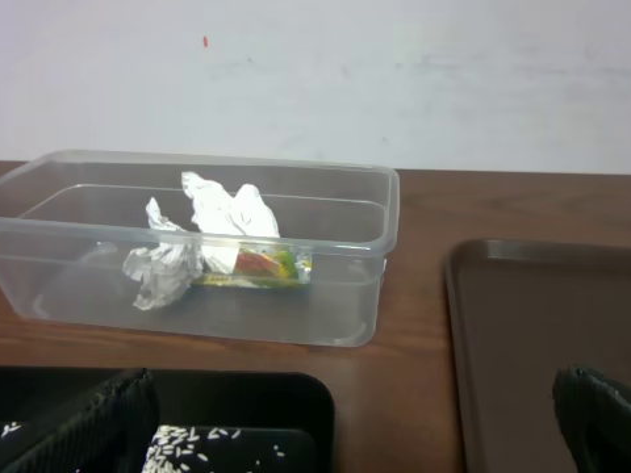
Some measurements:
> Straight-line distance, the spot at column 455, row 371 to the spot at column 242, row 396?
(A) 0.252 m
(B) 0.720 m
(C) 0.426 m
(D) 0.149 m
D
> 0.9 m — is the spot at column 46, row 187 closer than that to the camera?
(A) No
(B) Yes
B
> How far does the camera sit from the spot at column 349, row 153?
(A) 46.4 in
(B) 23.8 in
B
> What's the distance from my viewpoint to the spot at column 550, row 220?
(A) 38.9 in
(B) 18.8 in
B
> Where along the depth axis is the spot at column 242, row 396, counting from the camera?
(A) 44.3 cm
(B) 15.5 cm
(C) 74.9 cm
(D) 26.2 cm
D
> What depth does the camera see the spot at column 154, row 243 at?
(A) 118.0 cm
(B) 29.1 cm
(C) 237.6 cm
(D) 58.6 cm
B
